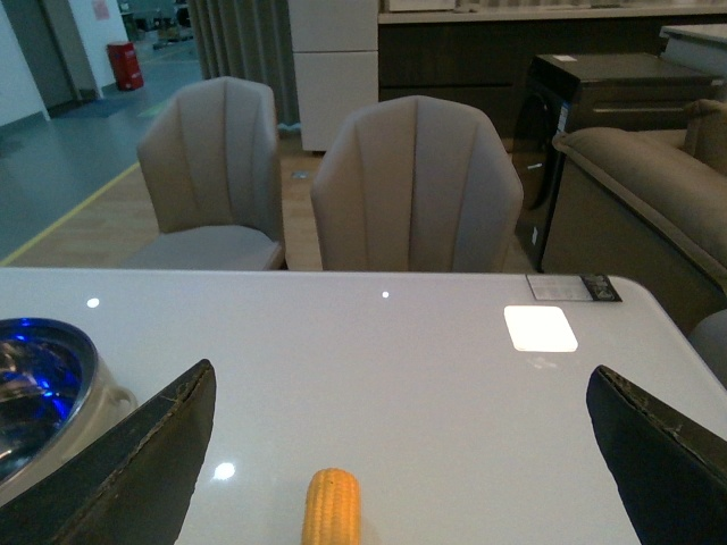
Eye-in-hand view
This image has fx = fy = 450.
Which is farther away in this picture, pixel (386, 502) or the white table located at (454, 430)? the white table located at (454, 430)
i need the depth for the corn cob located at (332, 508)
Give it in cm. 36.7 cm
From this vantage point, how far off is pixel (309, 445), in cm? 49.4 cm
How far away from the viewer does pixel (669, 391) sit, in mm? 563 mm
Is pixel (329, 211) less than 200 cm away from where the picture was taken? yes
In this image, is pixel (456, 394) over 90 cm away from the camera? no
